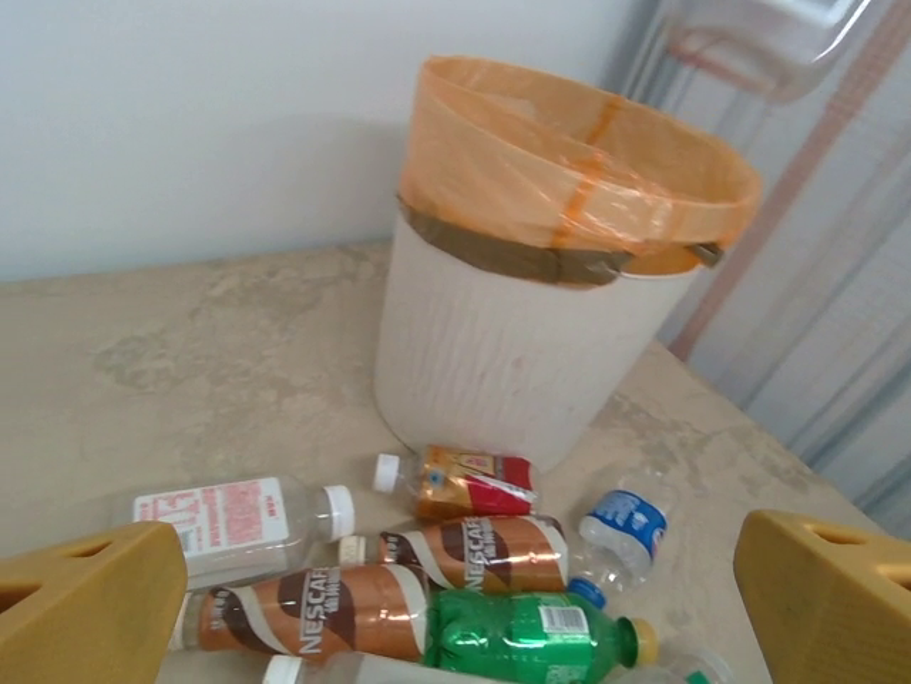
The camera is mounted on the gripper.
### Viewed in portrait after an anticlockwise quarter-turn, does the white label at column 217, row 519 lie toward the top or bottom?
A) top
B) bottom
B

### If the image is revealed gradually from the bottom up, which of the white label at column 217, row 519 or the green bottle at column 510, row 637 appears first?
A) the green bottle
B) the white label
A

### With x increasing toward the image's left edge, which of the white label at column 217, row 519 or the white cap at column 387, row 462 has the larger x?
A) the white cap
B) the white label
B

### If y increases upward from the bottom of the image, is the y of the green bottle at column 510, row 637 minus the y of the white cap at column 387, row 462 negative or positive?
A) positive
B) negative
B

